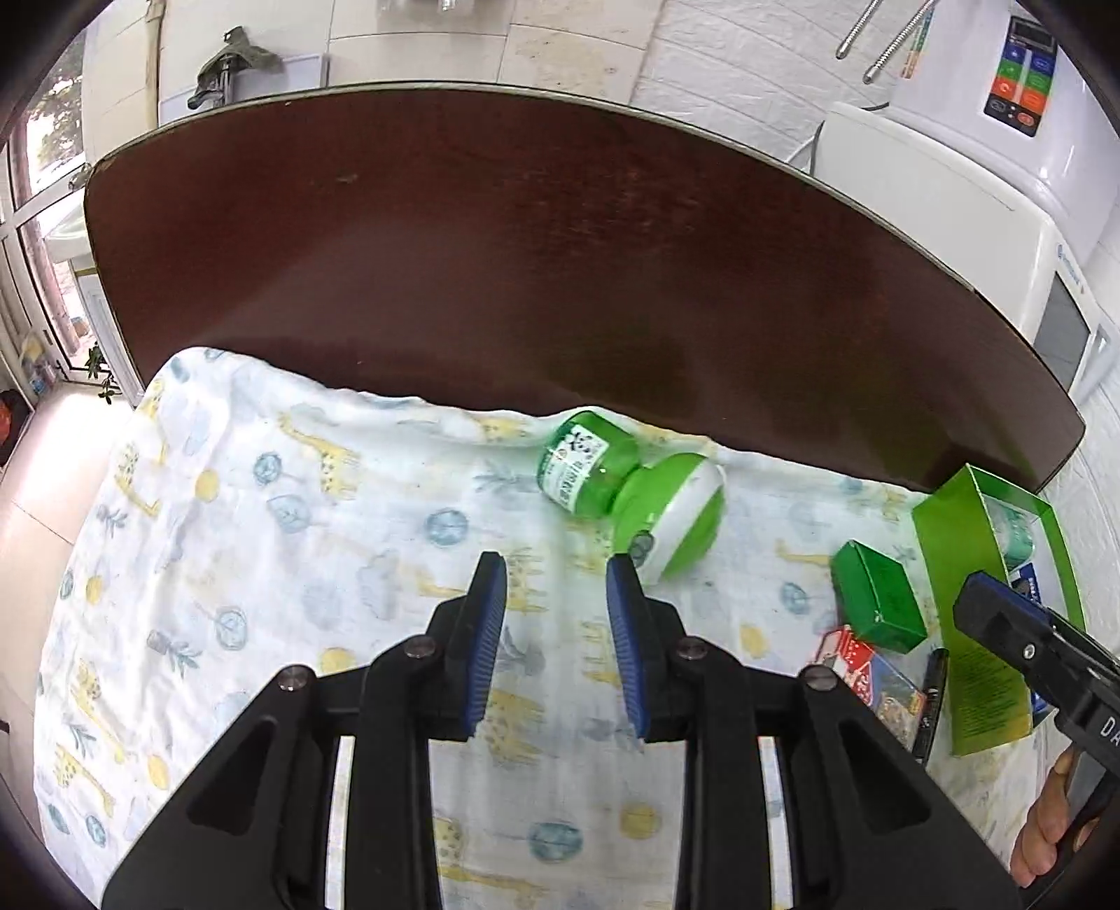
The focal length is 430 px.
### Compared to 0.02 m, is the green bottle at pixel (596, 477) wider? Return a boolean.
true

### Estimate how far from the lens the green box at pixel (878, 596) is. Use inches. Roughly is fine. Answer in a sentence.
The green box at pixel (878, 596) sits 7 in from the camera.

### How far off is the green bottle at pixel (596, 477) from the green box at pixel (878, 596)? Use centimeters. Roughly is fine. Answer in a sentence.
The actual distance between the green box at pixel (878, 596) and the green bottle at pixel (596, 477) is close to 16 cm.

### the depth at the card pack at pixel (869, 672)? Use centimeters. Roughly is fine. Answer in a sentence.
In camera coordinates, the card pack at pixel (869, 672) has a depth of 16 cm.

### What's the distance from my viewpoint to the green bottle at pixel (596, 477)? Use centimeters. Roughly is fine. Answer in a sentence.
In camera coordinates, the green bottle at pixel (596, 477) has a depth of 17 cm.

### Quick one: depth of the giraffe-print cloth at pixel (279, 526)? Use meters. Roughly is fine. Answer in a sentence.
The distance between the lens and the giraffe-print cloth at pixel (279, 526) is 0.17 m.

